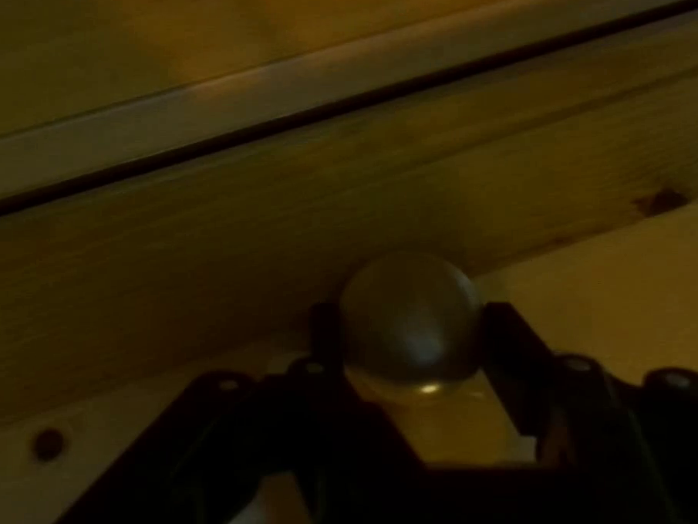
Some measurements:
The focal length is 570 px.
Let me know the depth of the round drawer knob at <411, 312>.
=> 16.5 cm or so.
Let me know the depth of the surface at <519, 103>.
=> 21.7 cm or so.
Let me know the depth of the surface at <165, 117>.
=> 24.2 cm or so.
